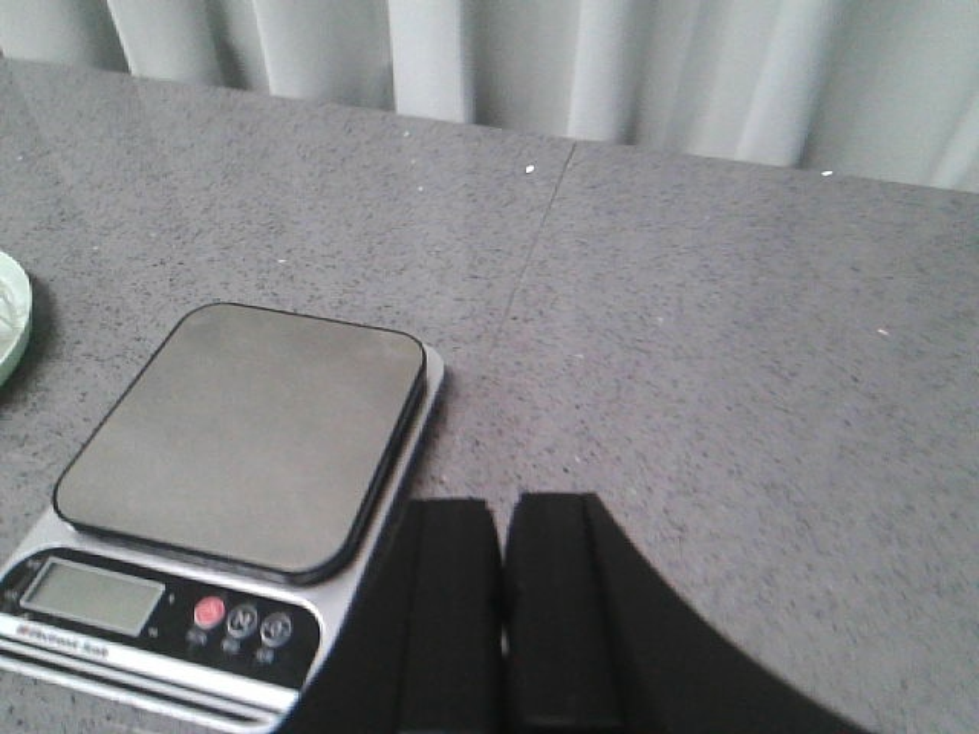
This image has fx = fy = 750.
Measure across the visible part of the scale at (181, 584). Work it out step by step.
Actual span ≈ 19.4 cm
Edge pixels: (128, 702), (289, 314)
Apparent span = sqrt((289 - 128)^2 + (702 - 314)^2) = 420 px
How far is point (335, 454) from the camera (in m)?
0.343
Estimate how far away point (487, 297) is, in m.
0.471
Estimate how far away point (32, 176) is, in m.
0.566
